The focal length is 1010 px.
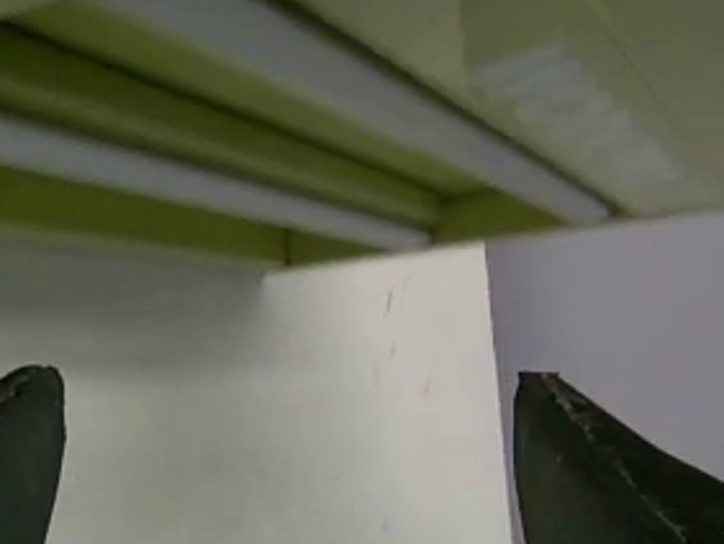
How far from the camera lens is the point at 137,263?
325 millimetres

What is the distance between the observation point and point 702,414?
2.126 ft

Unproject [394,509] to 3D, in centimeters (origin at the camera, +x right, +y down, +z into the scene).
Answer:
(1.5, 11.3, 48.1)

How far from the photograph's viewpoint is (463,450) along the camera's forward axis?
1.899 ft

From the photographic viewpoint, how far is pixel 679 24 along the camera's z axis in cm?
14.1

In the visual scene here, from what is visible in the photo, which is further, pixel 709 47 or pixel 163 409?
pixel 163 409

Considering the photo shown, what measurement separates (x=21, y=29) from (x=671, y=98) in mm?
113

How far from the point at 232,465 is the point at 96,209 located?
0.123 m

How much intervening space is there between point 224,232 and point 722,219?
42.5cm

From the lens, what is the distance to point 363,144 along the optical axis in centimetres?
25.8

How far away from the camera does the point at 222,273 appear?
14.50 inches

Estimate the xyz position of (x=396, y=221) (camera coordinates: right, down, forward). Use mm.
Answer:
(11, -16, 325)

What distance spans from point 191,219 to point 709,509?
24.5 cm

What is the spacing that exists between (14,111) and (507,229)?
20.3 centimetres

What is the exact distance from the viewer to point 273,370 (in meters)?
0.393

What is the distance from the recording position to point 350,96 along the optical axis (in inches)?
6.50

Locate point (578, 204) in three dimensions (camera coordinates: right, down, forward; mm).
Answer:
(62, -20, 294)

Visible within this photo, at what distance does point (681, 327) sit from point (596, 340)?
0.179 feet

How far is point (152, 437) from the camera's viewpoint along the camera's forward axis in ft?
1.048

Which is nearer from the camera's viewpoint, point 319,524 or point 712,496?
point 712,496

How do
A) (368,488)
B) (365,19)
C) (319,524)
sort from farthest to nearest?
(368,488)
(319,524)
(365,19)

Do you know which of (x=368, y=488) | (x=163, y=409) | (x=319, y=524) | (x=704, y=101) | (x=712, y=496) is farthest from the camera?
(x=368, y=488)

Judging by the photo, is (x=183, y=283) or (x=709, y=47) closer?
(x=709, y=47)
